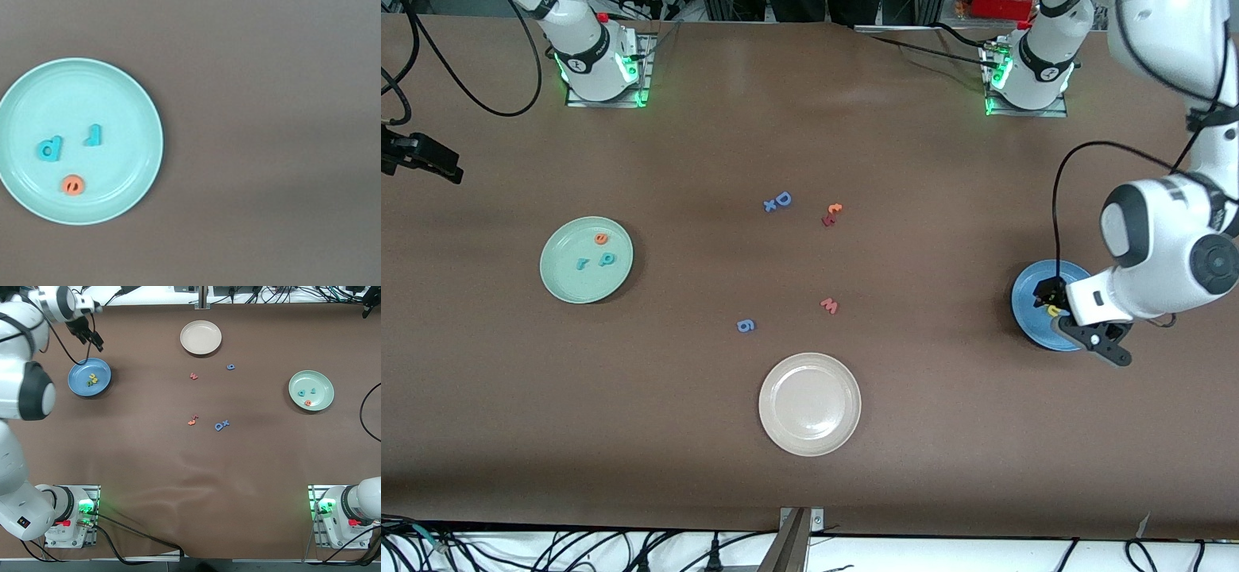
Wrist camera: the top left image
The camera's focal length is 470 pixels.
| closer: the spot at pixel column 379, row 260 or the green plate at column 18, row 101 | the green plate at column 18, row 101 |
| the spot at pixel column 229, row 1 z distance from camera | 541 millimetres |
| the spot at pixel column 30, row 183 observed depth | 545 millimetres |
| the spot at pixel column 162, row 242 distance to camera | 598 millimetres |
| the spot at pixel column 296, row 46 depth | 564 millimetres |
